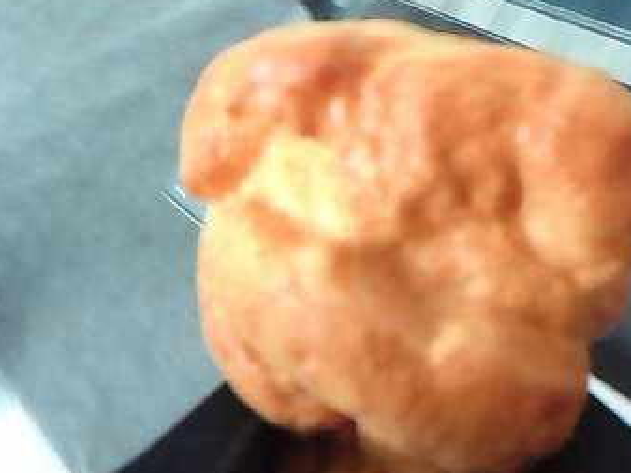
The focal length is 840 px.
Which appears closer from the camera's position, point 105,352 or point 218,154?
point 218,154

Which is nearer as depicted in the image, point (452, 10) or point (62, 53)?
point (452, 10)

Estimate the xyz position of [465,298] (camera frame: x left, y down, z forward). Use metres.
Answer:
(-0.014, 0.006, 0.078)

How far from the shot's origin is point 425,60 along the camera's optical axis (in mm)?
81

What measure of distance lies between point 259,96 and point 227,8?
42.9 centimetres

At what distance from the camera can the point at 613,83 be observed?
0.083 meters

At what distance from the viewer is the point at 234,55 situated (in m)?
0.086

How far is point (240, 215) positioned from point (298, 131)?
1.0cm

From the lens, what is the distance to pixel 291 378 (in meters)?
0.080

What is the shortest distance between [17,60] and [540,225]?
58.6cm

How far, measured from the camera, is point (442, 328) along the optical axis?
0.077m

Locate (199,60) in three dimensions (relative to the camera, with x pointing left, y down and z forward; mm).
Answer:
(67, -101, 487)

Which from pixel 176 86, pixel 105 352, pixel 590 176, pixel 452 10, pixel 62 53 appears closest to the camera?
pixel 590 176

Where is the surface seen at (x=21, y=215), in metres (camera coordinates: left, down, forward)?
(0.176, -0.014, 0.530)

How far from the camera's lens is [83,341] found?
17.94 inches

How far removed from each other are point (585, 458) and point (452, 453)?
0.056 ft

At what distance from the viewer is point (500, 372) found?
7.5 cm

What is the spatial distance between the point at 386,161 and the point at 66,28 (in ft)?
1.816

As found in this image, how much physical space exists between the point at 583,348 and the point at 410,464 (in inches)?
0.78

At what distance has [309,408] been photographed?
83 mm

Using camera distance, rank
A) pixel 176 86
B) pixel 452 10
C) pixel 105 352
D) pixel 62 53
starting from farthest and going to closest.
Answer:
pixel 62 53 > pixel 176 86 > pixel 105 352 > pixel 452 10

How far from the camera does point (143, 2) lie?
1.783 feet

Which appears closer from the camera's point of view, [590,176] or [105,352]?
[590,176]
